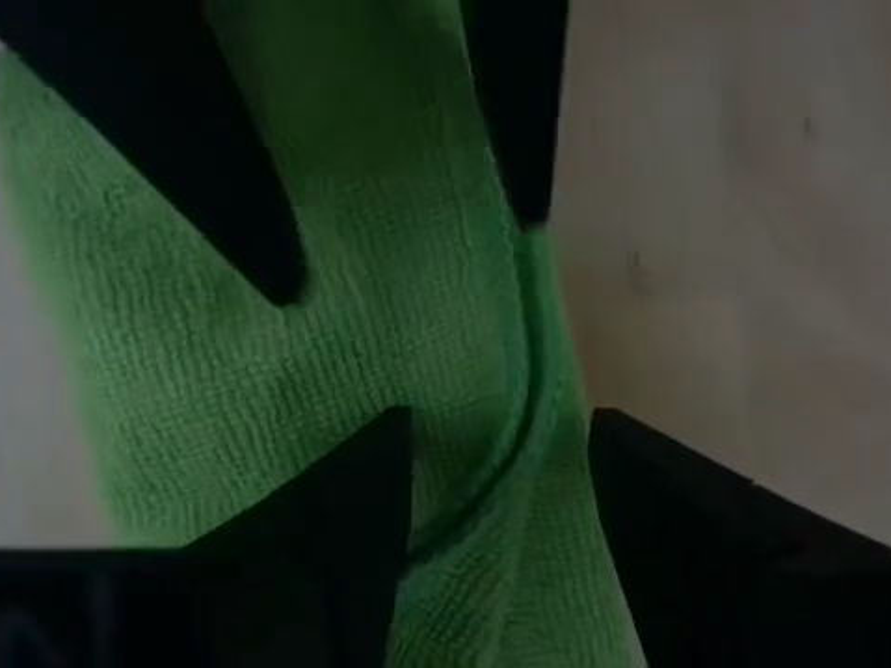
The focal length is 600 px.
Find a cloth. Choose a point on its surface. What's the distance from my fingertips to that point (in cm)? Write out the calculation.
Where the fingertips would meet: pixel (514, 444), depth ≈ 11.0 cm
Cloth: pixel (227, 382), depth ≈ 12.8 cm
Ahead = object depth − fingertip depth = 12.8 − 11.0 = 1.8 cm
Right of the fingertips ≈ -5.9 cm
Down from the fingertips ≈ -1.0 cm
Straight-line distance = √(ahead² + right² + down²) = √(1.8² + (-5.9)² + (-1.0)²) = 6.2 cm
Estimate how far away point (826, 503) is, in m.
0.12
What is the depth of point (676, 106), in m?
0.12
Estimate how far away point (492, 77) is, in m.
0.07
